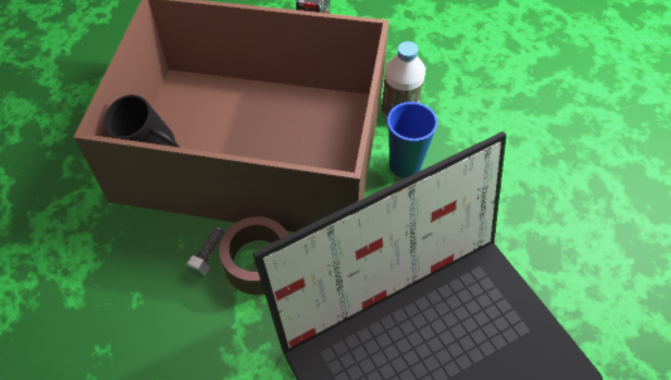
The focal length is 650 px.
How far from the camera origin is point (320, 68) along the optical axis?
110.8 centimetres

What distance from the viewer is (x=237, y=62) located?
1.13 m

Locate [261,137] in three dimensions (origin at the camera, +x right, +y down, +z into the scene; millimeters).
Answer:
(-125, -88, 1089)

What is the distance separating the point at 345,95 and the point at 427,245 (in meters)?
0.37

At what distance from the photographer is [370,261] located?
842 mm

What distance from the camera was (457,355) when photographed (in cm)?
87.9

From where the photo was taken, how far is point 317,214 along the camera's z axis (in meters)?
0.94

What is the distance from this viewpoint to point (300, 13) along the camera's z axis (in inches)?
39.92

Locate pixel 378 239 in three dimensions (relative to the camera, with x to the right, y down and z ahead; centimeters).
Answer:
(5.3, 6.2, 82.2)

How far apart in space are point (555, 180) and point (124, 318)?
2.269 ft

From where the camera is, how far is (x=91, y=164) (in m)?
0.93

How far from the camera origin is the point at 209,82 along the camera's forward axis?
1.16m

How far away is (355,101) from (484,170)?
0.35 meters

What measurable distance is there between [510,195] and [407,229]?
0.27 metres

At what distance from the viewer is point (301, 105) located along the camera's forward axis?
3.704 ft

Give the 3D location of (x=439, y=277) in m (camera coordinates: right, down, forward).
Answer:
(0.149, 0.125, 0.942)
